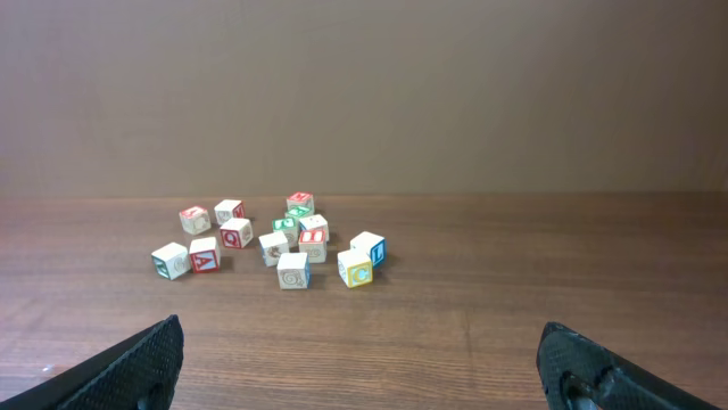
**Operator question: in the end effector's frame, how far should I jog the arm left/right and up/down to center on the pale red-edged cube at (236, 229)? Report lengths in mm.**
left 167 mm; down 162 mm

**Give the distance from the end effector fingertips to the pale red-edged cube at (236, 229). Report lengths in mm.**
425 mm

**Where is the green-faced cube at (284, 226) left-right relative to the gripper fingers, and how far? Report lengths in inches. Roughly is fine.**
left 4 in

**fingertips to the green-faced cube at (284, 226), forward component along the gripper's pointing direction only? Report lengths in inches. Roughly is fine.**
14 in

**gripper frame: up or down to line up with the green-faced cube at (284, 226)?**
down

